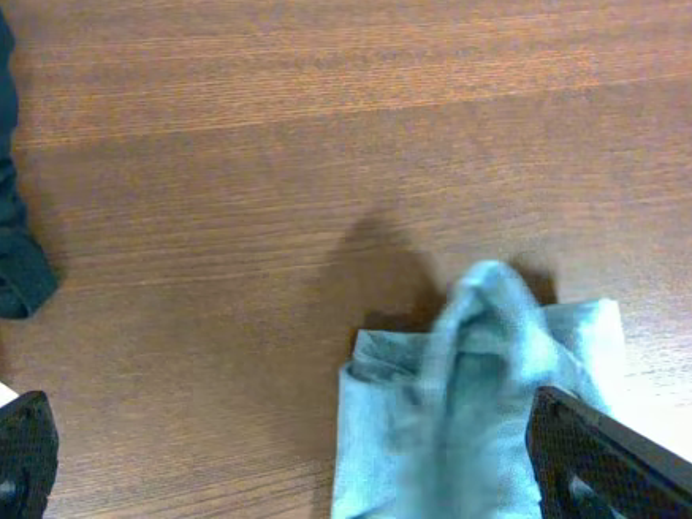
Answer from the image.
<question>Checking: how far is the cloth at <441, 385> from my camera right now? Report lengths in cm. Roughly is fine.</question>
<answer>About 35 centimetres</answer>
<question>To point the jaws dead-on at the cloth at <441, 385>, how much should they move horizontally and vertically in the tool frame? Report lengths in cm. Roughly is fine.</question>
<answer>Right: 10 centimetres, down: 18 centimetres</answer>
